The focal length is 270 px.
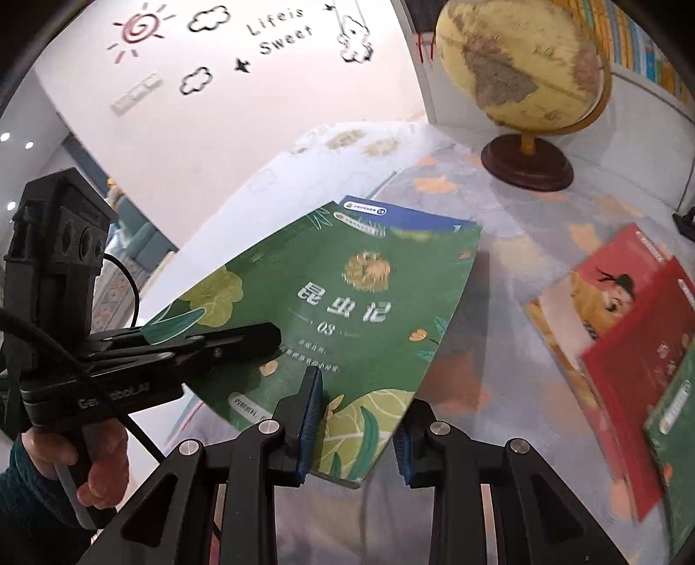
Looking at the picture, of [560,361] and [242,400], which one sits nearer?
[242,400]

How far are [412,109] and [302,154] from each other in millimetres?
2157

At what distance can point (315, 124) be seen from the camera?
1406 mm

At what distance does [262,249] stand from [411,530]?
233 millimetres

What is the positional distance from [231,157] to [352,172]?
111.1 centimetres

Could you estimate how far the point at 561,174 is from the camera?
23.2cm

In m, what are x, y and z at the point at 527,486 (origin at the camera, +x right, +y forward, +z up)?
(0.046, 0.045, -0.048)

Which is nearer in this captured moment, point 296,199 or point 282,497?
point 282,497

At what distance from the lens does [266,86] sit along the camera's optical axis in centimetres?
106.5

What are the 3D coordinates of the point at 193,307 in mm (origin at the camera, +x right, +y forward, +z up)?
(-97, 148, -3)

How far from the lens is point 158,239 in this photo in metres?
1.136

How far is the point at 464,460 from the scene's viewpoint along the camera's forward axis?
6.0 cm

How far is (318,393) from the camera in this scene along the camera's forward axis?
0.352 feet

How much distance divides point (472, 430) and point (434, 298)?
9.6 centimetres

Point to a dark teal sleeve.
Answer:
[22, 483]

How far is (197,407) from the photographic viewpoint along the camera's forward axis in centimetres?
24.4

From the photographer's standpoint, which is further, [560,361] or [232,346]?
[560,361]

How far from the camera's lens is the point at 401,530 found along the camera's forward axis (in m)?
0.131
